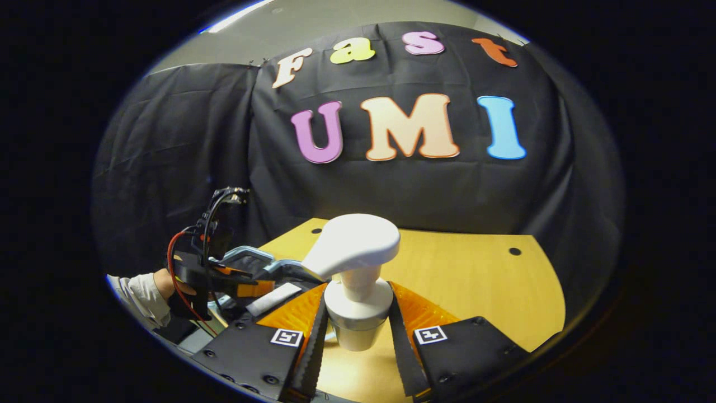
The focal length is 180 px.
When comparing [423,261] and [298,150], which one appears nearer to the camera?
[423,261]

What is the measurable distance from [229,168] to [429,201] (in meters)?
1.151

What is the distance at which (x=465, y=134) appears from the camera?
597 millimetres

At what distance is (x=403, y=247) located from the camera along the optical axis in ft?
2.228

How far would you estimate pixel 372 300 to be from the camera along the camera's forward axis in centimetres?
10.3

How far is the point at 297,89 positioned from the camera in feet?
2.531

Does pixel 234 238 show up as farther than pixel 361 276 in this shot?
Yes

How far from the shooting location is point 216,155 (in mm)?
784

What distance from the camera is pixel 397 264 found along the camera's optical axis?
0.575 meters

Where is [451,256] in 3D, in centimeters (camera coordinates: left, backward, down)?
(-34.6, -57.5, 21.0)

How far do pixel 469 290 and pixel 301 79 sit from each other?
4.383 feet

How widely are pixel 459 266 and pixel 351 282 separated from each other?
576 millimetres

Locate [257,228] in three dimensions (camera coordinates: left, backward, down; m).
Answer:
(0.718, -1.124, 0.180)

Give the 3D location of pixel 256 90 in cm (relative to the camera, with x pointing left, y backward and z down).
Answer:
(70.5, -83.9, -90.8)

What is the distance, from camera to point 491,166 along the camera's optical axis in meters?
0.591

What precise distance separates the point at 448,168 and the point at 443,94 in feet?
1.259

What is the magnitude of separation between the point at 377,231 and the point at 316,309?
7.2 cm

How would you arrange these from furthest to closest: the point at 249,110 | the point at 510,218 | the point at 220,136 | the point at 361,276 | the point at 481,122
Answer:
the point at 249,110 > the point at 220,136 > the point at 510,218 > the point at 481,122 > the point at 361,276

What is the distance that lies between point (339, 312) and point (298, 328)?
1.22 inches

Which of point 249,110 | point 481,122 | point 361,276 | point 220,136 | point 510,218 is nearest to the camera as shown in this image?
point 361,276

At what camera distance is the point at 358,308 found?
98mm

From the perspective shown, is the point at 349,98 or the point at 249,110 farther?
the point at 249,110

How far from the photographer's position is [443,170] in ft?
2.238
